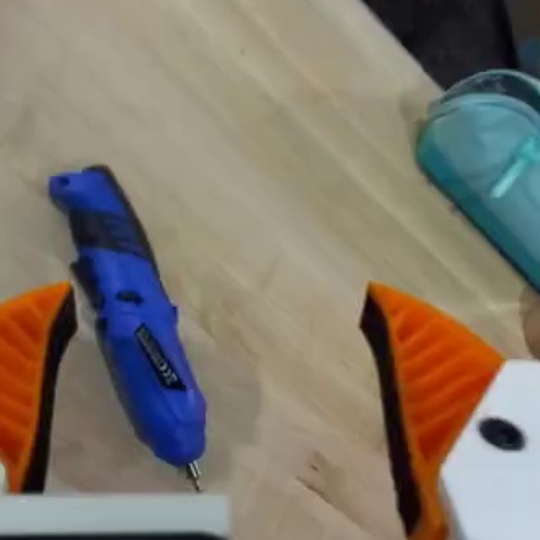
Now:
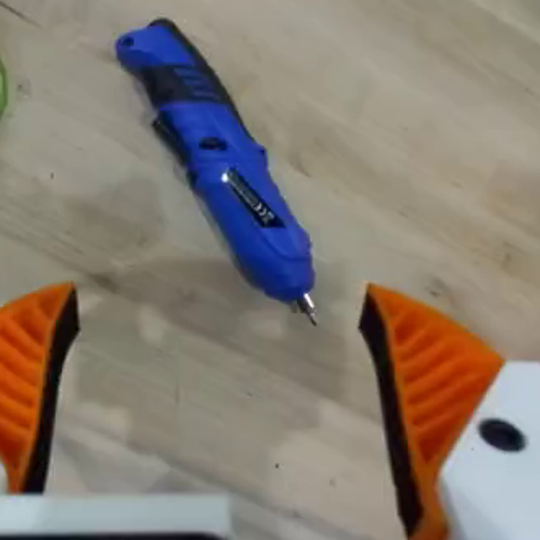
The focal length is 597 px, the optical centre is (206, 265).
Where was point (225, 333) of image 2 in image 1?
[105, 489]
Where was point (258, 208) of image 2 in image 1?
[163, 368]
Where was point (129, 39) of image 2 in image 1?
[65, 180]
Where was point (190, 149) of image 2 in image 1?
[105, 297]
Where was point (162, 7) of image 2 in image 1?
[100, 152]
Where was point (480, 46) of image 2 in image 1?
[380, 242]
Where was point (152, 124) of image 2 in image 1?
[71, 265]
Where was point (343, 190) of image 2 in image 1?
[244, 355]
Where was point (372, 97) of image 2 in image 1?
[282, 271]
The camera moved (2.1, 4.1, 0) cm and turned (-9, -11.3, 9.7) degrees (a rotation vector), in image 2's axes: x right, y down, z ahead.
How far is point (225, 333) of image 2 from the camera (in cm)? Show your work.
In image 1: (105, 489)
Lens distortion: small
With the camera's turn undone = (105, 489) rotated by (9, 11.3, -9.7) degrees = (255, 389)
Parallax in y = 389 - 333 = 56 px
Pixels from centre = 389 - 265 = 124 px
Depth = (focal length * move down - pixels from centre * move ahead) / parallax = (597 * 4.1 - 124 * 0) / 56 = (2447.7 - 0) / 56 = 2447.7 / 56 = 43.7 cm
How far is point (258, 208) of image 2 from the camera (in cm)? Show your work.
In image 1: (163, 368)
Lens distortion: small
With the camera's turn undone = (163, 368) rotated by (9, 11.3, -9.7) degrees = (291, 270)
Parallax in y = 270 - 208 = 62 px
Pixels from centre = 270 - 265 = 5 px
Depth = (focal length * move down - pixels from centre * move ahead) / parallax = (597 * 4.1 - 5 * 0) / 62 = (2447.7 - 0) / 62 = 2447.7 / 62 = 39.5 cm
